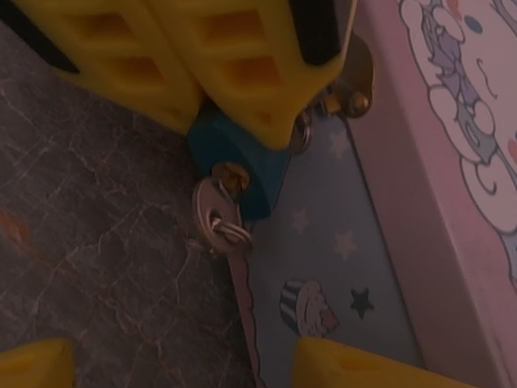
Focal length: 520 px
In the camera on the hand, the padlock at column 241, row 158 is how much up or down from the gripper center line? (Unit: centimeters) 3.1 cm up.
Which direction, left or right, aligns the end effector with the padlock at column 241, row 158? Right.
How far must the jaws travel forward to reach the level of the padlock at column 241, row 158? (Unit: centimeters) 2.1 cm.
